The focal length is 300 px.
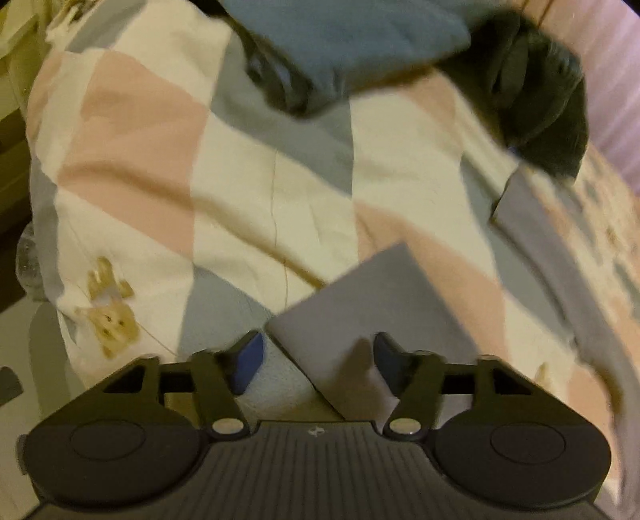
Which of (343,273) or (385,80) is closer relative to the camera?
(343,273)

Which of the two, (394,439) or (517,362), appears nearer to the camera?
(394,439)

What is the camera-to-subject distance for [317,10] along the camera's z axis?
0.629 ft

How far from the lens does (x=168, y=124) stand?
184 mm

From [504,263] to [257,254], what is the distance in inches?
8.14

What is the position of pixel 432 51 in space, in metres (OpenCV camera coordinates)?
(0.101, -0.191, 0.199)

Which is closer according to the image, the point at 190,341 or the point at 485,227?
the point at 190,341

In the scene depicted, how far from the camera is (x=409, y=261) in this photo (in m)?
0.198

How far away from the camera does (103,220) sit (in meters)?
0.161

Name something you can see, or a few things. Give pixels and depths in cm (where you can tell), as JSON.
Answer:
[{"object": "checked quilt", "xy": [159, 168], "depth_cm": 17.7}, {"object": "dark garment", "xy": [536, 104], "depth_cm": 23.9}, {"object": "grey garment", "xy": [371, 315], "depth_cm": 17.4}, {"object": "floor", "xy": [20, 320]}]

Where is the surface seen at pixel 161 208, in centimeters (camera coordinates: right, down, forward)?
(-10.3, -3.9, 17.5)

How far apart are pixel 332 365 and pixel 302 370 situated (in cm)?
1.7

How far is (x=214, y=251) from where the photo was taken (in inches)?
7.04

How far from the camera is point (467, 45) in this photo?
0.205 meters

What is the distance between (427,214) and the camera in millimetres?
217

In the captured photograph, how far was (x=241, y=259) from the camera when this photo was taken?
18.2 centimetres

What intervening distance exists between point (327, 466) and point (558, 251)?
0.374 metres

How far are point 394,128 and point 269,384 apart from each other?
219mm
